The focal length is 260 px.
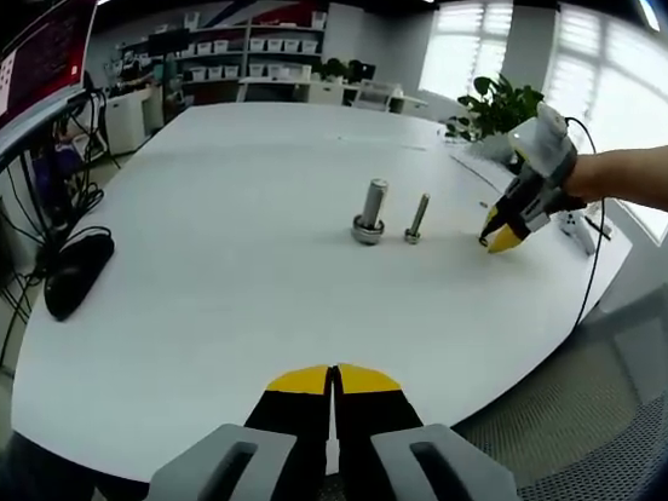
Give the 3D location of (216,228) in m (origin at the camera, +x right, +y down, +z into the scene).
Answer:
(-0.132, -0.025, 0.265)

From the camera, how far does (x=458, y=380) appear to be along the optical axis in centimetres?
16.7

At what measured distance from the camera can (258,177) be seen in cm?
37.0

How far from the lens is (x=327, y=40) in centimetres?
420.4

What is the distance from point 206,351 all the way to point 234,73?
236.68 inches

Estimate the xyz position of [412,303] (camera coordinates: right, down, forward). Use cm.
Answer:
(7.2, 4.8, 22.5)

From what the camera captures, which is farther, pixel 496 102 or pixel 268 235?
pixel 496 102

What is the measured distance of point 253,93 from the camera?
422.6cm

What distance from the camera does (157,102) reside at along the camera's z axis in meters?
2.783

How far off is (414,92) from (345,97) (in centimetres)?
218.3

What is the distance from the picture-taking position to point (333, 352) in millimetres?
178

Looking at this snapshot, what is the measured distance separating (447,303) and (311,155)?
36.7cm

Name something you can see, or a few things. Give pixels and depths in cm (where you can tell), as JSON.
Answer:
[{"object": "black mouse", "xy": [78, 270]}, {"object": "plant", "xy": [494, 105], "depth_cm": 73.4}, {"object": "thick stud", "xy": [372, 211], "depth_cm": 26.2}]

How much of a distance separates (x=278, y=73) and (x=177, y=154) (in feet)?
10.991

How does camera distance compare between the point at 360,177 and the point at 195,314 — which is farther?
the point at 360,177

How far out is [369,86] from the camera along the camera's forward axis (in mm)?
2828

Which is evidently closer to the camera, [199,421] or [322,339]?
[199,421]

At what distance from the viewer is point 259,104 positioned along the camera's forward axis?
88.3cm
